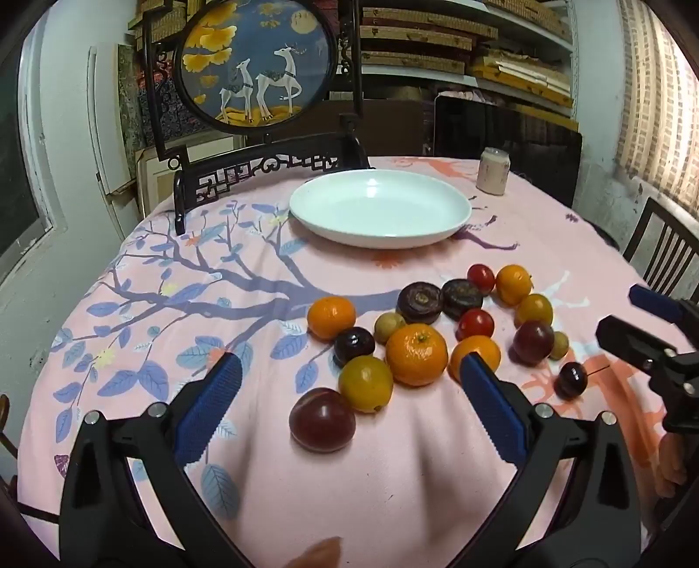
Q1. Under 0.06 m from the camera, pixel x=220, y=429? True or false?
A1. false

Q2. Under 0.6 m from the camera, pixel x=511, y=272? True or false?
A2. true

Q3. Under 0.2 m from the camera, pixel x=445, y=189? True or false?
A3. false

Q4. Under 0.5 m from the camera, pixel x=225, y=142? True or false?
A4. false

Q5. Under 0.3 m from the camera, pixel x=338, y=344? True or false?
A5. true

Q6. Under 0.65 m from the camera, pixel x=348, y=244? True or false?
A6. true

